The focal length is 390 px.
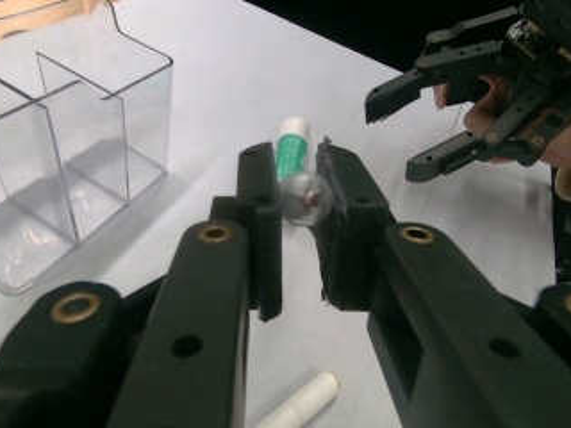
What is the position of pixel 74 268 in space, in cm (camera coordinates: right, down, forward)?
(-11.8, 3.0, 20.9)

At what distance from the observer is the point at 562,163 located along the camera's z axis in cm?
29.3

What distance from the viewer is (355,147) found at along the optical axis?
354 millimetres

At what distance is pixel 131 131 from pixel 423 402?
0.196 metres

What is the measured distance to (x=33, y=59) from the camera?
19.6 centimetres

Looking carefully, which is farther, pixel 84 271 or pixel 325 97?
pixel 325 97

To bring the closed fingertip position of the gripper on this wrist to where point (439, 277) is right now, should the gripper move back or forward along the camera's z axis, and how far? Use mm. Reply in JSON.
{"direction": "back", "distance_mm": 39}

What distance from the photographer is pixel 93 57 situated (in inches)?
9.03

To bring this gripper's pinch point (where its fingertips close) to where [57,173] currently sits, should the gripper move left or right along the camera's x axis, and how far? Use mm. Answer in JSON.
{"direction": "left", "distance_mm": 105}

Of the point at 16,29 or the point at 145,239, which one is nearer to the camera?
the point at 16,29

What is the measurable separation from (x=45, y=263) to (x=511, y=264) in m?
0.317

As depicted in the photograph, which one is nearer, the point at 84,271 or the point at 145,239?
the point at 84,271

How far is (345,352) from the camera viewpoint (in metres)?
0.218

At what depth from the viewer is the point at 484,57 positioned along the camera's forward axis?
0.813ft

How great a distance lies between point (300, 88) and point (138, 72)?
8.15 inches

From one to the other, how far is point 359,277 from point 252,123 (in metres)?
0.265

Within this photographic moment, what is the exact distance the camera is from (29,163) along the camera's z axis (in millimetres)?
156

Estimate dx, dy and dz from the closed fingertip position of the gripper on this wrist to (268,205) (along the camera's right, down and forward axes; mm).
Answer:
(-4, 3, -20)

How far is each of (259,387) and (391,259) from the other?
5.65 inches

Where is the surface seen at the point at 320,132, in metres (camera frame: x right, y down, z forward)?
(0.031, -0.074, 0.354)

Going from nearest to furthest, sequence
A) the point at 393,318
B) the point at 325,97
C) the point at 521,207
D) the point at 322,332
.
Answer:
1. the point at 393,318
2. the point at 322,332
3. the point at 521,207
4. the point at 325,97

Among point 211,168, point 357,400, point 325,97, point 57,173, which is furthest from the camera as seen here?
point 325,97

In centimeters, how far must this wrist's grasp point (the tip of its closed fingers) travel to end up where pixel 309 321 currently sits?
13.6

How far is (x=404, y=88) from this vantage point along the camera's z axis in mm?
251

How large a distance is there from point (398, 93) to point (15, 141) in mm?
214

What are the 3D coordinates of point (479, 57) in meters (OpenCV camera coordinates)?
(0.121, -0.098, 0.248)

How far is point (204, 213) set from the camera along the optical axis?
0.848 feet
